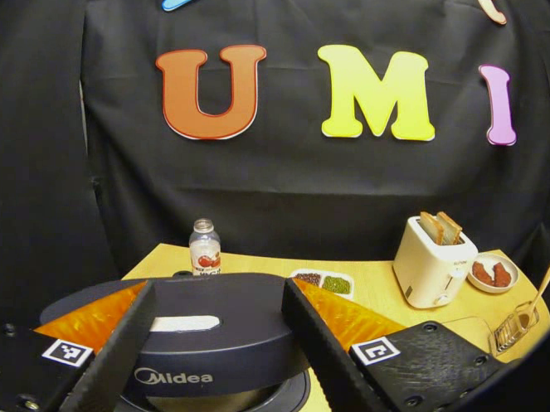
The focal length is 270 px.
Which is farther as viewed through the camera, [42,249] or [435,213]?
[435,213]

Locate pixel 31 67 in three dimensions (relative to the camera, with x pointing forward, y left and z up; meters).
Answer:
(0.401, 0.680, 0.433)

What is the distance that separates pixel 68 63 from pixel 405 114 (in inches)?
41.43

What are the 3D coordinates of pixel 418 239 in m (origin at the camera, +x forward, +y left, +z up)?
(0.509, -0.313, -0.092)

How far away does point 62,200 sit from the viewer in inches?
23.94

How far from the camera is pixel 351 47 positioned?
0.604 metres

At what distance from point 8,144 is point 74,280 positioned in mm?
545

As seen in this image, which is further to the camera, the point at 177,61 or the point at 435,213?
the point at 435,213

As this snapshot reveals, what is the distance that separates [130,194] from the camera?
30.79 inches

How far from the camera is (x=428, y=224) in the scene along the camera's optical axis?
511mm

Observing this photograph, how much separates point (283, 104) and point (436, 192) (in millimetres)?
558

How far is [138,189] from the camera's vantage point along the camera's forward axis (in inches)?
30.34

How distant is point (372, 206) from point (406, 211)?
0.401 feet

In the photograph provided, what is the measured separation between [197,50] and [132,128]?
0.338 m

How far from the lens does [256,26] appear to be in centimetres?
58.6

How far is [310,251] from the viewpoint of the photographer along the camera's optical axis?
792mm

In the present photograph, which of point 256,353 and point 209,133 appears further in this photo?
point 209,133

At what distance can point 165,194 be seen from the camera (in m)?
0.749

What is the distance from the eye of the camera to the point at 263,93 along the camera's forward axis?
655 millimetres

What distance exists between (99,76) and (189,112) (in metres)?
0.365

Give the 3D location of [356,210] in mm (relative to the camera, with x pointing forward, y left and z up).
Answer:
(745, -237, -21)
